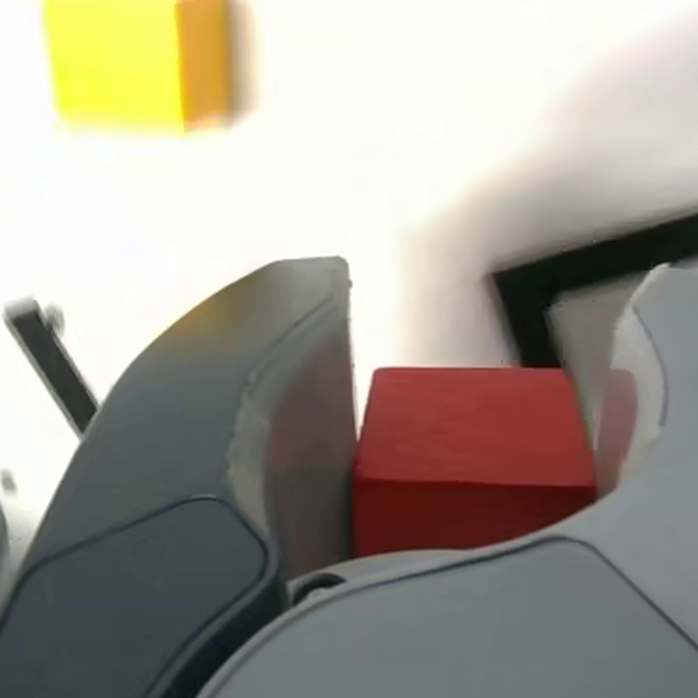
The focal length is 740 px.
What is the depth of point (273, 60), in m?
0.232
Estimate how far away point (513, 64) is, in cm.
21.8
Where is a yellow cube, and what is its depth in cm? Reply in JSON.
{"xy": [141, 59], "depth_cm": 20.1}
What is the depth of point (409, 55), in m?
0.223
